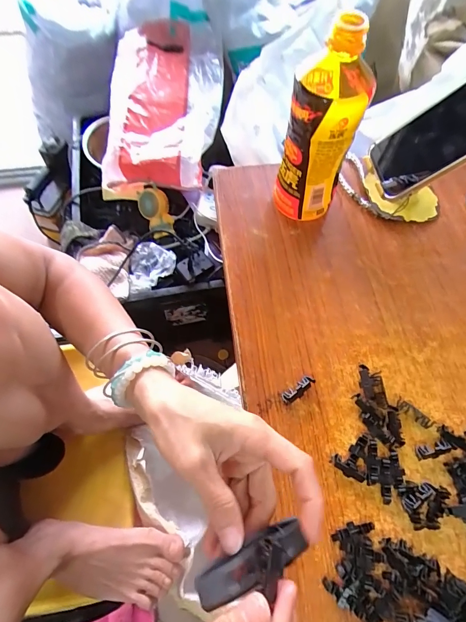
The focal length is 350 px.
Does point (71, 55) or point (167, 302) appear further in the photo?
point (71, 55)

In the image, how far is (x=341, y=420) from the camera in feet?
1.07

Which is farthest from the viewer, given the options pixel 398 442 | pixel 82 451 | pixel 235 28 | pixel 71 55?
pixel 71 55

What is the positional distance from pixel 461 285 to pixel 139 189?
68.3 cm

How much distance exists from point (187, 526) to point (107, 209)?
0.71 m

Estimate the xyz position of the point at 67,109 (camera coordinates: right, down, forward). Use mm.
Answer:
(-516, -628, 1098)

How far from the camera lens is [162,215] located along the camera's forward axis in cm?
79.9

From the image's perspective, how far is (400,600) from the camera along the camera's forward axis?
0.27m

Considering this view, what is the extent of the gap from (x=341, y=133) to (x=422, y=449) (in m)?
0.29

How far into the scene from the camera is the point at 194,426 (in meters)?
0.22

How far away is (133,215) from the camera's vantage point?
2.846 feet

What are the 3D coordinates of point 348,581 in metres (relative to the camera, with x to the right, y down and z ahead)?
(0.087, 0.205, 0.267)

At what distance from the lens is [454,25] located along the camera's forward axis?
942mm

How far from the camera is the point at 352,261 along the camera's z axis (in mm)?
400

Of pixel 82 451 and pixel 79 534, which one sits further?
pixel 82 451

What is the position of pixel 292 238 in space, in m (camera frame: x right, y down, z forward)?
(0.070, -0.085, 0.416)

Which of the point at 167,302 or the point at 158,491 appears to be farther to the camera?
the point at 167,302

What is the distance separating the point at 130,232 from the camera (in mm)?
813

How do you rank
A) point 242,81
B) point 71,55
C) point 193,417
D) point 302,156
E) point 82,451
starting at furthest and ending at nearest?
point 71,55 > point 242,81 > point 82,451 > point 302,156 > point 193,417

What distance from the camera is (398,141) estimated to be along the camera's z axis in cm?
40.3

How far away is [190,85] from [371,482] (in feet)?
2.98

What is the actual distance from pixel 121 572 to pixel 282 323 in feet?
1.13

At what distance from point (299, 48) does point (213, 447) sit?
29.42 inches
